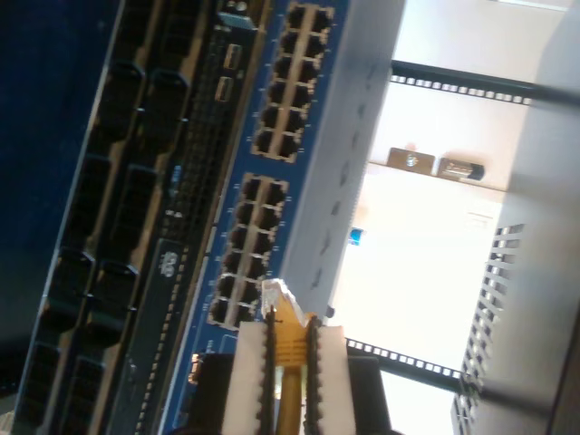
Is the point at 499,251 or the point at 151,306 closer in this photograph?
the point at 151,306

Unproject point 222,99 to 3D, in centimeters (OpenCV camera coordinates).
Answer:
(-4.1, -6.4, 30.2)

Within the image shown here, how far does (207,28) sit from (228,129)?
0.181 feet

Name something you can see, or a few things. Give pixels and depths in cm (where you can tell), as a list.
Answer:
- blue switch (313,136): 30.3 cm
- yellow cable (290,348)

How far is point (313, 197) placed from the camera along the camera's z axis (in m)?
0.326

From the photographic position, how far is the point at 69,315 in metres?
0.315

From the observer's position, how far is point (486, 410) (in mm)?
466

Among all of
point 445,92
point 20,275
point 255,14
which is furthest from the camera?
point 445,92

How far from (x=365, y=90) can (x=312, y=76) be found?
0.120 metres

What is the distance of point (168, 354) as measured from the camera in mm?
305

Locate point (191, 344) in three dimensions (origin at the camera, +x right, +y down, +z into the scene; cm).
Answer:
(-5.9, 7.2, 30.9)

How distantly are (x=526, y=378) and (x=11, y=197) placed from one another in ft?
1.358

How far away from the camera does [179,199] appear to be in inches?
11.96

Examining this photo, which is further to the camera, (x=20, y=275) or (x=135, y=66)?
(x=20, y=275)

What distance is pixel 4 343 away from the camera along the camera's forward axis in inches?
19.82

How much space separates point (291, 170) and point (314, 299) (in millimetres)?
161

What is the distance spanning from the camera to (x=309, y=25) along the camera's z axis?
0.302 metres

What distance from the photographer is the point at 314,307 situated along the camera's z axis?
17.51 inches
